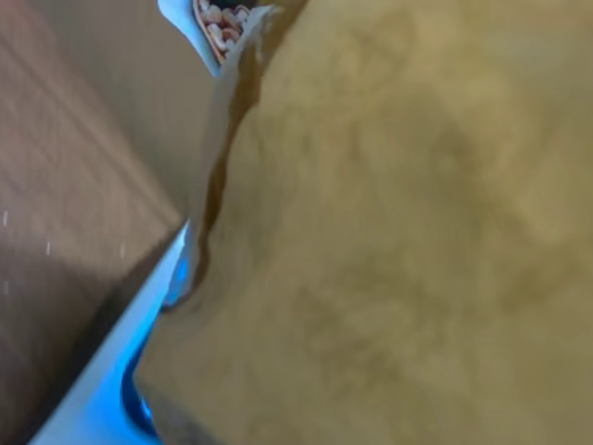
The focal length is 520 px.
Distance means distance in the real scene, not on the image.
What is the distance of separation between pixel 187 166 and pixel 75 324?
0.117m

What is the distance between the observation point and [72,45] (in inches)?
12.81

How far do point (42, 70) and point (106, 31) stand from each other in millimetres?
45

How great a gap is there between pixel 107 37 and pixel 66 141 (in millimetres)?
76

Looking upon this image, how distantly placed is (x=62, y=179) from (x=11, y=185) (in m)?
0.025

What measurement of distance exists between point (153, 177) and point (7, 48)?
9.6 centimetres

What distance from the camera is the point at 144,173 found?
1.025 ft

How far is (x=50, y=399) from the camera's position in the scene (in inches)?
8.25

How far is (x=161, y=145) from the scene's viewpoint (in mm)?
321

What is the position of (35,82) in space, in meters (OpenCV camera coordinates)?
(-0.134, -0.074, 0.291)

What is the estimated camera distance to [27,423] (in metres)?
0.200

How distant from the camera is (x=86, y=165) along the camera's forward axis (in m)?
0.284

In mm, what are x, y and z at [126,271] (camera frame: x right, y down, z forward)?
(-80, 24, 265)

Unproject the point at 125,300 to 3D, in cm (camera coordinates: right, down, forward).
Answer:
(-7.8, 3.6, 25.6)

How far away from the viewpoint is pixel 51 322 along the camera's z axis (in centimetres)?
22.6

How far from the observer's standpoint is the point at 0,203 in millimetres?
240

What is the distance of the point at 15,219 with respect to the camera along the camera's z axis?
24.1 cm

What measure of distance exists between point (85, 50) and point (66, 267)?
14.9cm
